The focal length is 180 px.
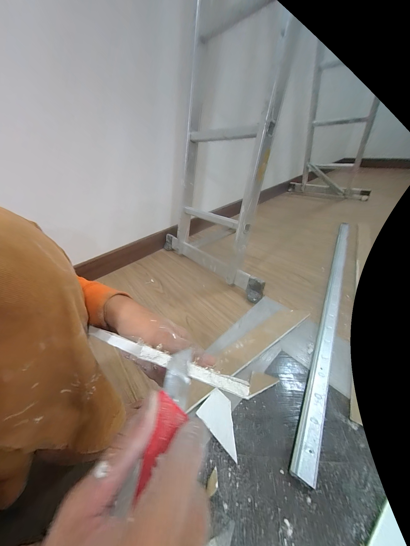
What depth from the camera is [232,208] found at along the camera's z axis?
1.447m

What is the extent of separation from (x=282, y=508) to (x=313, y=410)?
16.4 cm

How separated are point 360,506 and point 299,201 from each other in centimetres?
177.5

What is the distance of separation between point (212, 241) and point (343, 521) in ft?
2.593

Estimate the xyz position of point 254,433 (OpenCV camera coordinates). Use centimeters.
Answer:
(10.5, 34.0, 37.0)

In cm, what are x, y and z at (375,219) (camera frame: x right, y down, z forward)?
(98.4, -31.1, 101.0)

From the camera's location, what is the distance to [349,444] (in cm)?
34.7

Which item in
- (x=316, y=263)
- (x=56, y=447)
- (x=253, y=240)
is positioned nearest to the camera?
(x=56, y=447)

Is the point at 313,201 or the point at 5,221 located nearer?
the point at 5,221

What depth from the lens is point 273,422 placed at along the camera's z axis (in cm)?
37.9

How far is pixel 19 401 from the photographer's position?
0.164 m

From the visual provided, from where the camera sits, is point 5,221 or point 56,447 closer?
point 5,221

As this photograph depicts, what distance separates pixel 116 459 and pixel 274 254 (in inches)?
36.52

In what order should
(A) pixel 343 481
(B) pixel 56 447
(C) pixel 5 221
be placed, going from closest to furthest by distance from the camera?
(C) pixel 5 221
(B) pixel 56 447
(A) pixel 343 481

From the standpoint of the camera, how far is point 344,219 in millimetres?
1103

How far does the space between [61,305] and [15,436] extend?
0.525 feet

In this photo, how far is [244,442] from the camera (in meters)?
0.361

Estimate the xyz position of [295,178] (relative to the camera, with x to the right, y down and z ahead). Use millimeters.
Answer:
(895, -934, 1735)

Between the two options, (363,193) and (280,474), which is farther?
(363,193)

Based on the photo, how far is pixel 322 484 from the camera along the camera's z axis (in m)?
0.311

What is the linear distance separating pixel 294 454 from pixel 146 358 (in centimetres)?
39.0

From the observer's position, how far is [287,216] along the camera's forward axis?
1.253 meters

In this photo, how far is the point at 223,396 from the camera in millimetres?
419
